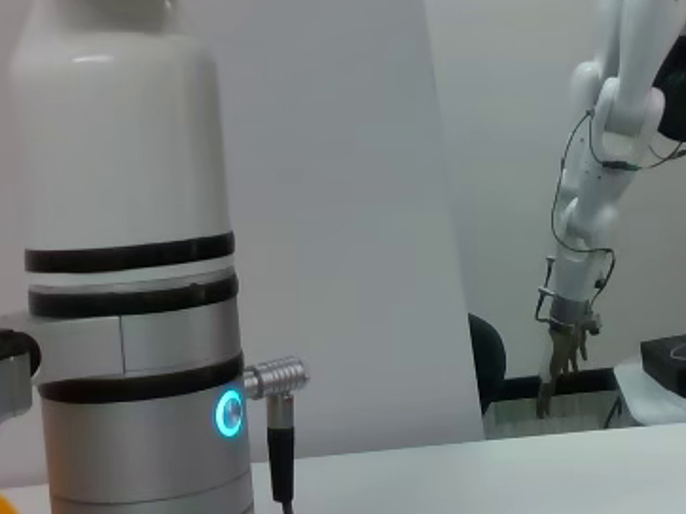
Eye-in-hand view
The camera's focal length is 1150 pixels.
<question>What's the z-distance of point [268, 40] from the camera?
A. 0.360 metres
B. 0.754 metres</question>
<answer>B</answer>
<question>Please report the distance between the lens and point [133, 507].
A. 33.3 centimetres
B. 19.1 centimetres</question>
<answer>A</answer>
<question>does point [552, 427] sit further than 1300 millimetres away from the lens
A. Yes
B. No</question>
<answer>A</answer>
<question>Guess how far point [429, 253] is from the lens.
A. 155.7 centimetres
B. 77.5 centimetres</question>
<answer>B</answer>
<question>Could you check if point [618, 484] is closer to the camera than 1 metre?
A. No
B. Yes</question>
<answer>B</answer>
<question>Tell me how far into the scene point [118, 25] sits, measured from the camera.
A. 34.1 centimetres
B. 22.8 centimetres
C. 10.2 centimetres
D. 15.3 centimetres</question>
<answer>A</answer>
